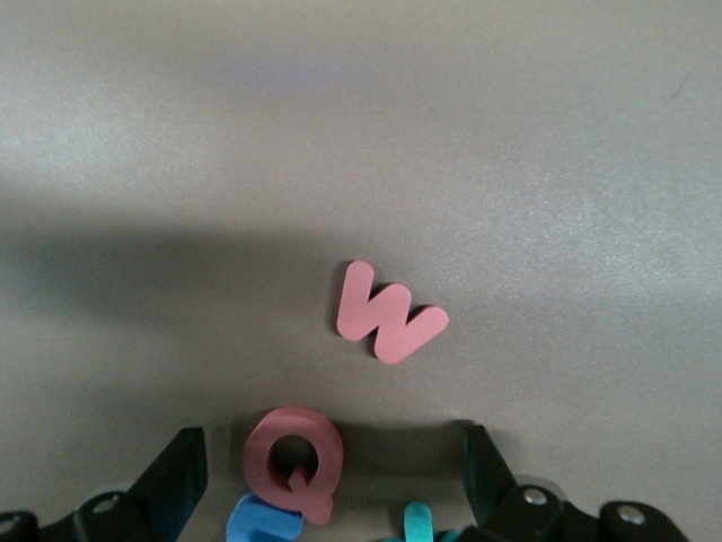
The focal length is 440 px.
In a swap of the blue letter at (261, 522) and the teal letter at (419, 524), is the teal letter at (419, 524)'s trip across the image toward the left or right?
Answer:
left
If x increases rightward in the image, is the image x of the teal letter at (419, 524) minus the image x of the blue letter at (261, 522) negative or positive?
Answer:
positive
